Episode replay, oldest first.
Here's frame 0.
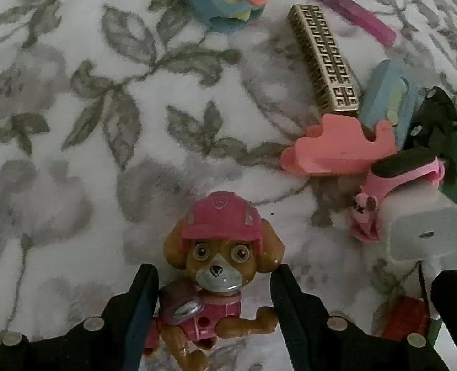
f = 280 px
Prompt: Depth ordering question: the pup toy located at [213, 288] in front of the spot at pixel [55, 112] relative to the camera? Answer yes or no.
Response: yes

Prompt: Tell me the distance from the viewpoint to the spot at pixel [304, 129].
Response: ~15.4 cm

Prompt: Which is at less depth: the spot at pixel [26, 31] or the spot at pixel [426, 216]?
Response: the spot at pixel [426, 216]

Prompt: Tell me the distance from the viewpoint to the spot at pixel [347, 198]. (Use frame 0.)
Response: ~15.4 cm

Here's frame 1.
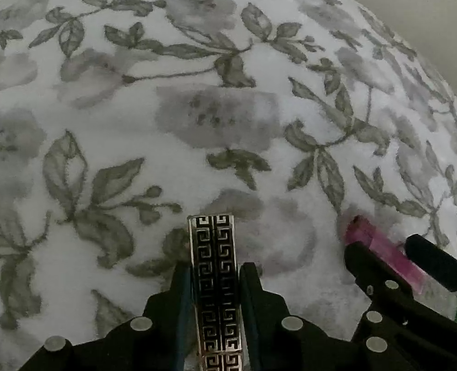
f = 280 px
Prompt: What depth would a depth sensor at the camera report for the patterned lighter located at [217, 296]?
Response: ~11.3 cm

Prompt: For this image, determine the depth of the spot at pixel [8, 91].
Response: ~13.3 cm

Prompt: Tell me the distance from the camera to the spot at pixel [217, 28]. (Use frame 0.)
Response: ~15.2 cm

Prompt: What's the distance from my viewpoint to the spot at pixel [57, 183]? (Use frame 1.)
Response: ~12.7 cm

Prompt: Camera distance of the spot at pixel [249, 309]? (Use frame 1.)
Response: ~9.0 cm

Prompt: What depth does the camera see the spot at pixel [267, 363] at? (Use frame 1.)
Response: ~6.7 cm

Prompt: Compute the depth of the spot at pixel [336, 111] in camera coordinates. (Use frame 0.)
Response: ~14.5 cm

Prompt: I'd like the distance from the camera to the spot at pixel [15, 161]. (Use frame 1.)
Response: ~12.3 cm

